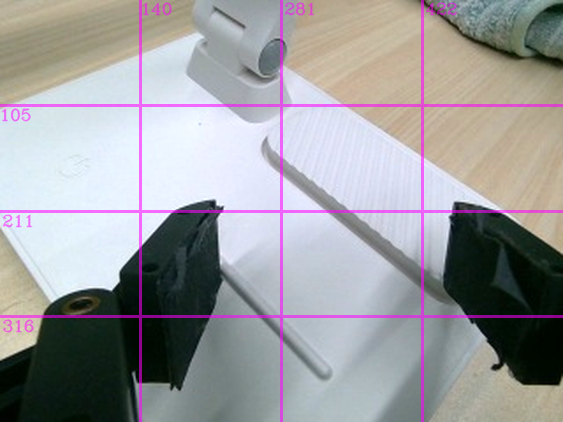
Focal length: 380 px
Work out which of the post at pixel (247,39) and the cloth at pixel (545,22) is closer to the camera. The nearer to the camera, of the post at pixel (247,39) and the cloth at pixel (545,22), is the post.
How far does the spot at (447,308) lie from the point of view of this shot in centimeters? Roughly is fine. The estimated depth of the spot at (447,308) from the camera is 10 centimetres.
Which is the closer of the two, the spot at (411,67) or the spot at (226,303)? Out of the spot at (411,67) and the spot at (226,303), closest to the camera is the spot at (226,303).
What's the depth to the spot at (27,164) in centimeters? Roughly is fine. The spot at (27,164) sits 13 centimetres from the camera.
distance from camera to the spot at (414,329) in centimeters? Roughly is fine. From where the picture was taken, the spot at (414,329) is about 10 centimetres away.
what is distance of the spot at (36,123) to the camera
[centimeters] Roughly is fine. The spot at (36,123) lies at roughly 14 centimetres from the camera.
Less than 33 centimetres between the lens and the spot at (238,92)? yes
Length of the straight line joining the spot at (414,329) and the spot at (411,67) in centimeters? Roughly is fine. In the real scene, the spot at (414,329) and the spot at (411,67) are separated by 16 centimetres, point to point.
